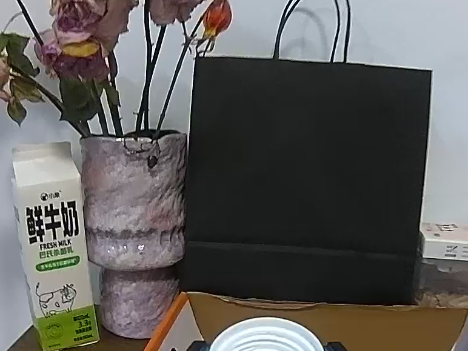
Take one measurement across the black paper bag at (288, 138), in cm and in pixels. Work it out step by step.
True span ≈ 24.7 cm
Edge pixels: (190, 131), (425, 150)
Apparent span = √((425 - 190)² + (150 - 131)²) = 236 px
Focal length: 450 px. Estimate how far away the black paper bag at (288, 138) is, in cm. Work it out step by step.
Distance = focal length · true span / apparent span = 450 · 24.7 / 236 = 47.1 cm
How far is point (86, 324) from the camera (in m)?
0.49
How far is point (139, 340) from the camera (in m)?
0.52
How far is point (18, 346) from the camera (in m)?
0.48
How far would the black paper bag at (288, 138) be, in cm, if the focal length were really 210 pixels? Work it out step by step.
Distance = focal length · true span / apparent span = 210 · 24.7 / 236 = 22.0 cm
